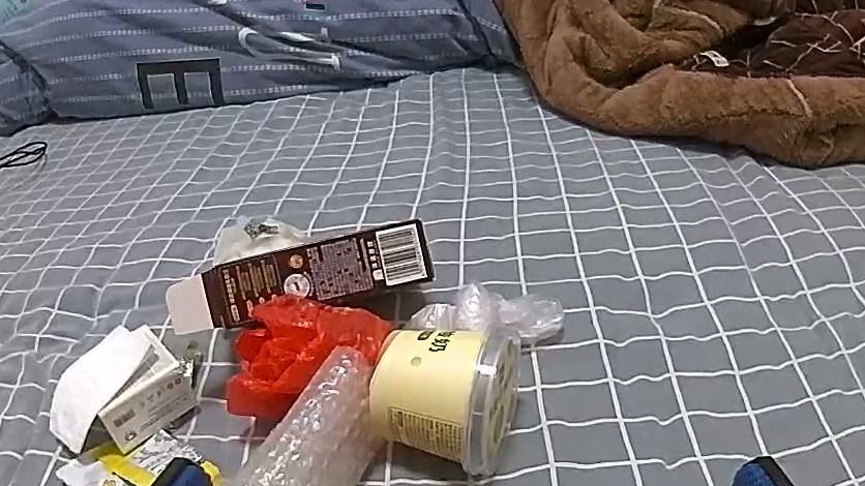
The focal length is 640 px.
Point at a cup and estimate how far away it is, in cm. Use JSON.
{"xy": [449, 389], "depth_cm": 32.9}
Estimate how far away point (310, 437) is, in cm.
31.5
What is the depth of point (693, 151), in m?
0.700
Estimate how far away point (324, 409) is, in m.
0.324
